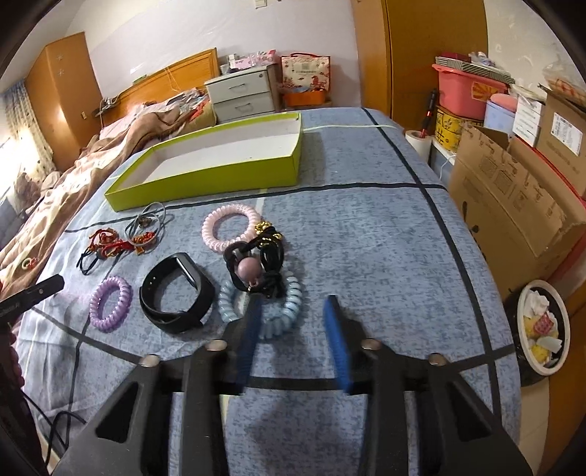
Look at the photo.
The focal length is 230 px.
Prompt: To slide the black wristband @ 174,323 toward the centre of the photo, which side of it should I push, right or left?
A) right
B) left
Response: B

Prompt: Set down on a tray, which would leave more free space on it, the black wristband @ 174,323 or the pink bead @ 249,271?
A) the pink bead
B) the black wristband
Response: A

